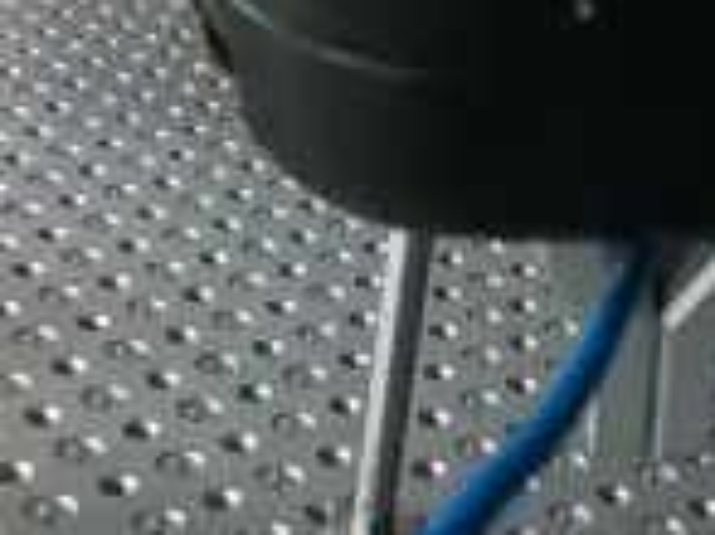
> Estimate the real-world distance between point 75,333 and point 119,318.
About 1.2 centimetres apart.
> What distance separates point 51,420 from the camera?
Somewhere near 31.6 centimetres.
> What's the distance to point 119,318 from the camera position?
Approximately 35.1 centimetres.
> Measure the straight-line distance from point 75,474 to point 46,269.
roughly 8.3 centimetres
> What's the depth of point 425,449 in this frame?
Its depth is about 31.7 centimetres.
